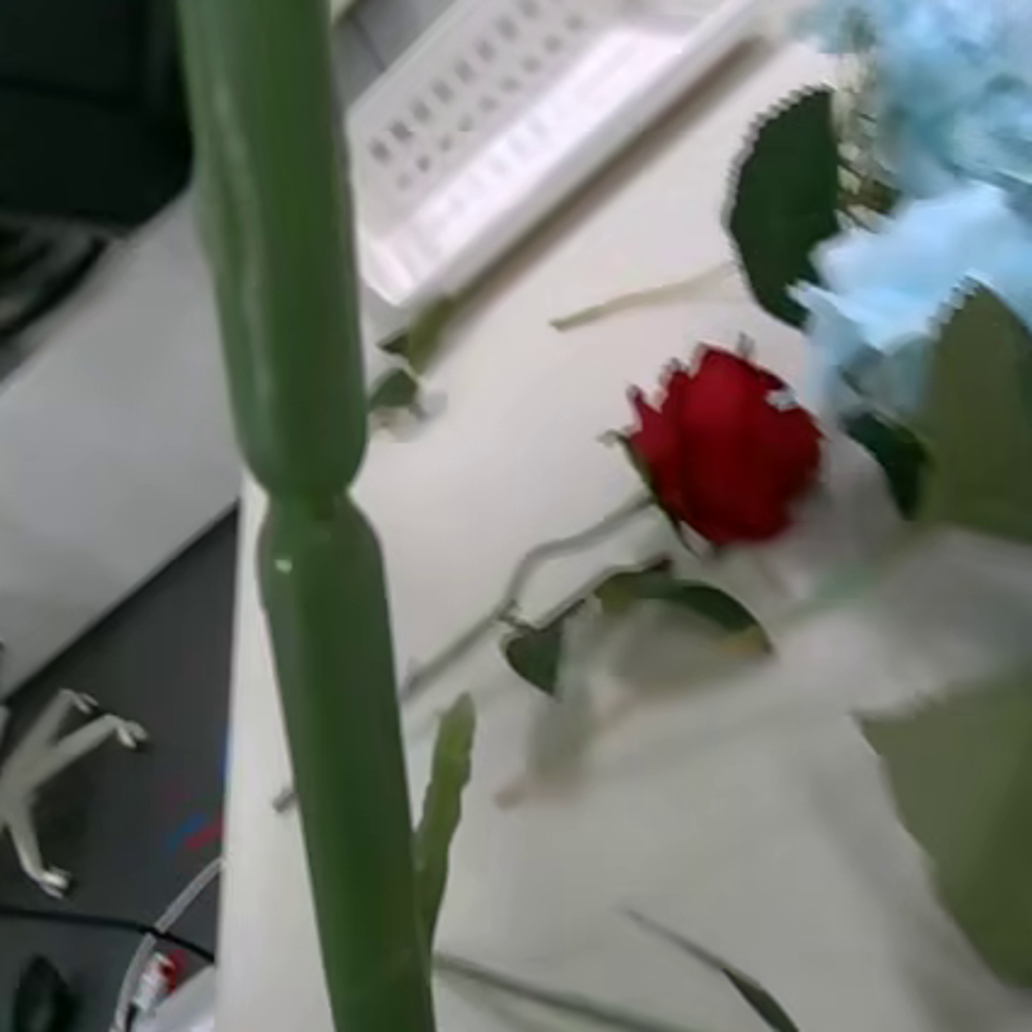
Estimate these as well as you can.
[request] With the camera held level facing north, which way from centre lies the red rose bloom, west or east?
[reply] East.
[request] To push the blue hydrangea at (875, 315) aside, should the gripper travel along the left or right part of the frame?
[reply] Right.
